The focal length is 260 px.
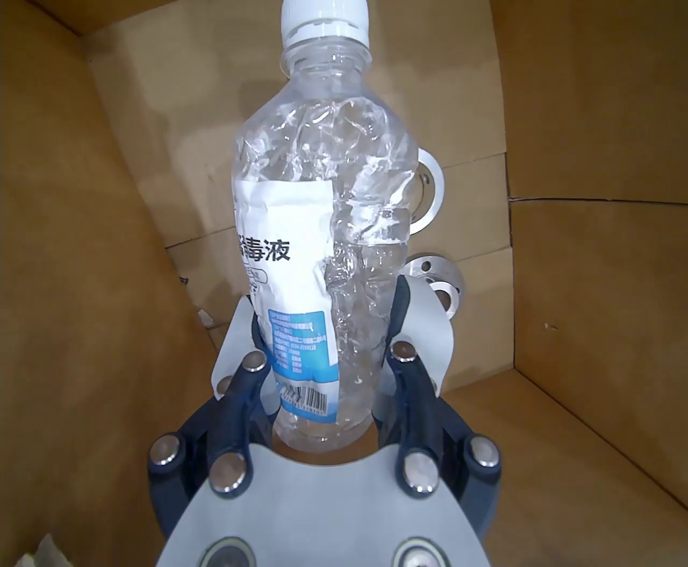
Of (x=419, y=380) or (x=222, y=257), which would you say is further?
(x=222, y=257)

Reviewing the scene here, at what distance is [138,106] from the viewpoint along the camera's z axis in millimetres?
138

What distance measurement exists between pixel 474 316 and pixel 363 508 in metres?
0.18

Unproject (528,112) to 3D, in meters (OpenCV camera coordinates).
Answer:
(0.108, -0.097, 0.136)

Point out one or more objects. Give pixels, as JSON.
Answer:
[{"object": "crumpled bottle", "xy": [323, 205]}, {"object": "box", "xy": [592, 133]}]

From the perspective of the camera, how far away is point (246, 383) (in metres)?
0.07

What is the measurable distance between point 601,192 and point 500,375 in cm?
16.7

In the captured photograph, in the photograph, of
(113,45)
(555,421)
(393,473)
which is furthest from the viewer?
(555,421)

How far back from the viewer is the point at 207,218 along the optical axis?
0.530 ft

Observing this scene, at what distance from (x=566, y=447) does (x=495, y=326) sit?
0.289 feet

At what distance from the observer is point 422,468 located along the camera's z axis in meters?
0.06

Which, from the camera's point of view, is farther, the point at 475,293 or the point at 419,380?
the point at 475,293

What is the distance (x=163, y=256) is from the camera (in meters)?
0.16

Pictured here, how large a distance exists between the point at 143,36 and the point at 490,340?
307 millimetres

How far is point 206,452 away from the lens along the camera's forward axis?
0.224 feet

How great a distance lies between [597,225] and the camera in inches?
4.65

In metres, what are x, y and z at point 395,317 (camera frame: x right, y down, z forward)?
(0.022, 0.012, 0.098)

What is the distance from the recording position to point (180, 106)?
141 mm
